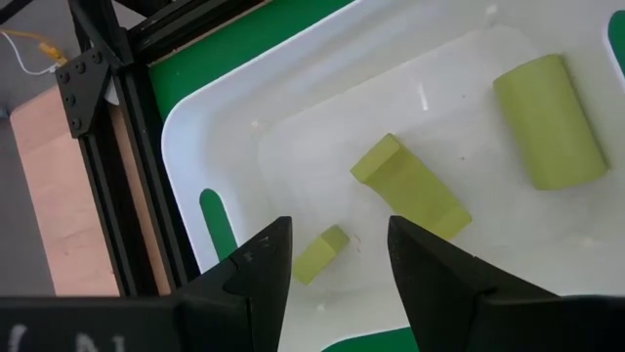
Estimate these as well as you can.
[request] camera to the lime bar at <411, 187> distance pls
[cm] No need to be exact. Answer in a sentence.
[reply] The distance from the camera to the lime bar at <411, 187> is 17cm.
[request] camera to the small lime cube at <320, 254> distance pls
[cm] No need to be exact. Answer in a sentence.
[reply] The distance from the camera to the small lime cube at <320, 254> is 19cm.
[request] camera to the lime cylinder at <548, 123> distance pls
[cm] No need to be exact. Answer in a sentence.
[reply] The distance from the camera to the lime cylinder at <548, 123> is 15cm.
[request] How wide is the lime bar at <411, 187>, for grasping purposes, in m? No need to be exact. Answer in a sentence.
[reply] A gripper closing on the lime bar at <411, 187> needs an opening of about 0.03m.
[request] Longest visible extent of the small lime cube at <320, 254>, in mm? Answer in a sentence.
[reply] At its longest, the small lime cube at <320, 254> measures roughly 43mm.
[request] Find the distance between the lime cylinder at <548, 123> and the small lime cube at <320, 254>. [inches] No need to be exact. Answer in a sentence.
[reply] The estimated distance from the small lime cube at <320, 254> to the lime cylinder at <548, 123> is 5in.
